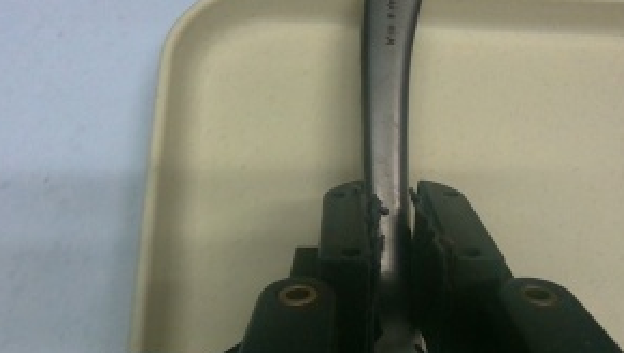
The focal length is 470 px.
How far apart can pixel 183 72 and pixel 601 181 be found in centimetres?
12.8

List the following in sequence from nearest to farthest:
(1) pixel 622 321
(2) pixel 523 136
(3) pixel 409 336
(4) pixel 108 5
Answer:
(3) pixel 409 336 → (1) pixel 622 321 → (2) pixel 523 136 → (4) pixel 108 5

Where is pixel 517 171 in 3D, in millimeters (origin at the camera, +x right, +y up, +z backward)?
(62, 2, -136)

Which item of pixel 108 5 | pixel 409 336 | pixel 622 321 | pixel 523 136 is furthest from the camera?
pixel 108 5

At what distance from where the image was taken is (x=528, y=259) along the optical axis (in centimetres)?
12.2

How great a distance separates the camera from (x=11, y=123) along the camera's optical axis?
139mm

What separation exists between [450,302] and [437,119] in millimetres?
83

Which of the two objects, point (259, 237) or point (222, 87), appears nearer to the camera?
point (259, 237)

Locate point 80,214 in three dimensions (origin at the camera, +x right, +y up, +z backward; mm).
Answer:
(-60, -10, -126)

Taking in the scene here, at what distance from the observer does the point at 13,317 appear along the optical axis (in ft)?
0.368

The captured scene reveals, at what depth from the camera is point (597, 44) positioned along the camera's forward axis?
0.165 m

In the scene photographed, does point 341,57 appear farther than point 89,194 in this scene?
Yes

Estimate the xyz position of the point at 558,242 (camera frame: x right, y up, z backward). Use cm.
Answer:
(6.9, -1.8, -12.5)

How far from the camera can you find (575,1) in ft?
0.523

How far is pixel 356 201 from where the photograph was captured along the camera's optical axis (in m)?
0.094

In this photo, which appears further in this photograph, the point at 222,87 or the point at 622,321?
the point at 222,87

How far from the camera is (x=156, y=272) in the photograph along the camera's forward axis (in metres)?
0.110

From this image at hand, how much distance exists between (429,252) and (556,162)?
3.11 inches

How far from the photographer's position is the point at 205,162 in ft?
0.429

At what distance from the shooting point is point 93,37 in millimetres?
157

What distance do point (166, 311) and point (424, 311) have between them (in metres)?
0.061

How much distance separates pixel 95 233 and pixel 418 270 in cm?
8.4

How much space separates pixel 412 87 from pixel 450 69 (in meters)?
0.016
